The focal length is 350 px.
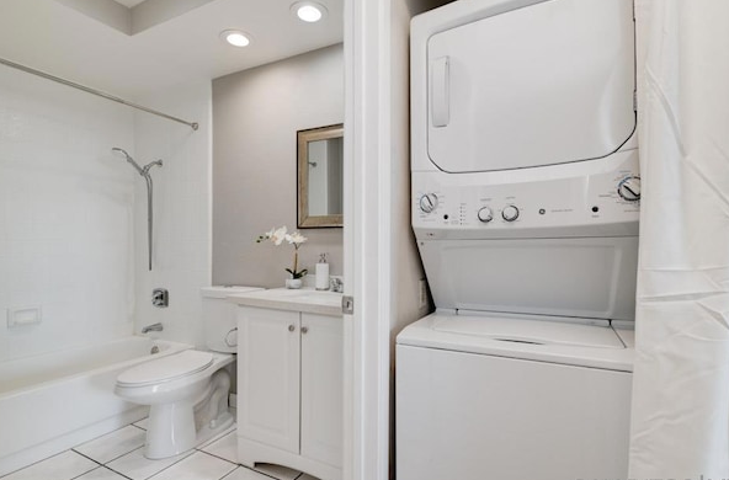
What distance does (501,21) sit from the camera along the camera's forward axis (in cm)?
108

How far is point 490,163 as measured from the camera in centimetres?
111

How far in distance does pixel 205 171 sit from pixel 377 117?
6.61 feet

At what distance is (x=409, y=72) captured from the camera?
1.30m

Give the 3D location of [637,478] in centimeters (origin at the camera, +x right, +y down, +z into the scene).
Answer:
(60, 53, 75)

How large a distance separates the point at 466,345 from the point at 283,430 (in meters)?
1.10

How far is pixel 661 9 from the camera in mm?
785

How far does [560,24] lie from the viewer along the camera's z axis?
1009 mm

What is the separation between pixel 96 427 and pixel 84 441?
81 millimetres

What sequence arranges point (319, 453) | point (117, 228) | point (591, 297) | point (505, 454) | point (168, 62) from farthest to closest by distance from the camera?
1. point (117, 228)
2. point (168, 62)
3. point (319, 453)
4. point (591, 297)
5. point (505, 454)

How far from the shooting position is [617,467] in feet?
2.66

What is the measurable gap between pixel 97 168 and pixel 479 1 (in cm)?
304

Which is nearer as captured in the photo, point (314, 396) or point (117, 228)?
point (314, 396)

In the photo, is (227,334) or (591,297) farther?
(227,334)

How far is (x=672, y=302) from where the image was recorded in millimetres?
737

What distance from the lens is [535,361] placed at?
2.94 ft

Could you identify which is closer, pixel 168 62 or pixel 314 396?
pixel 314 396

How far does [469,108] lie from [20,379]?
125 inches

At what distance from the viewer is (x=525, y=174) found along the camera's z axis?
1.06m

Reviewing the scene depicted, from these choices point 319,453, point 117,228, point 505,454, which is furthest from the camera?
point 117,228

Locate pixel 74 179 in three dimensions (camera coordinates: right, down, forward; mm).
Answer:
(-2212, -464, 2674)

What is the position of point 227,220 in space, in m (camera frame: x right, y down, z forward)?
(-1.00, -0.14, 2.54)

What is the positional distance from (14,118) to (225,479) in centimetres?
271
